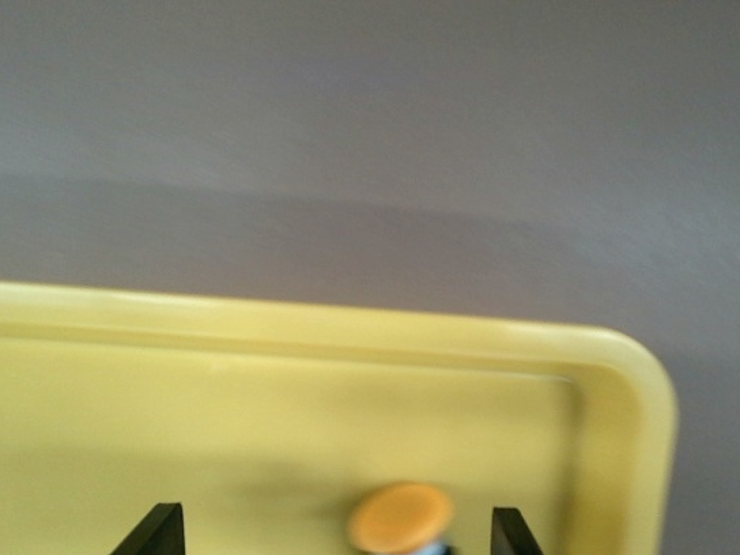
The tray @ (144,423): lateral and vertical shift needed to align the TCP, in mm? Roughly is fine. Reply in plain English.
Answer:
Go 83 mm to the left and 15 mm up.
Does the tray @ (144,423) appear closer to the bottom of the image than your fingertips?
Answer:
No.
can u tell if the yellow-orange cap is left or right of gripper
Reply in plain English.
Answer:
Looks like right.
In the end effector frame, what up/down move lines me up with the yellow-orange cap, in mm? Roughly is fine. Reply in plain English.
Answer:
The yellow-orange cap is 18 mm down.
